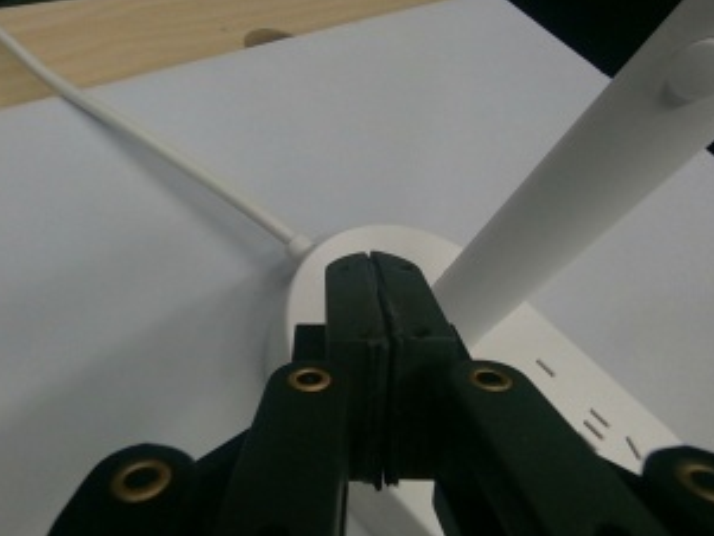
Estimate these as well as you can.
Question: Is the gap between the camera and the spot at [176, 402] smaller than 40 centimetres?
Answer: yes

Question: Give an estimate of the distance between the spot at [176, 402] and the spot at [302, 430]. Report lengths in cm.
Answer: 11.8

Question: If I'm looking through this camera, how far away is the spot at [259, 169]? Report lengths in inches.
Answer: 9.5

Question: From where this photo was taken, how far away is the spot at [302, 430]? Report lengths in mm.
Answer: 61

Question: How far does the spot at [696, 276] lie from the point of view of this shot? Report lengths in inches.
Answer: 12.9

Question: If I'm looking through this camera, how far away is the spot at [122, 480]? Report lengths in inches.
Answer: 2.1

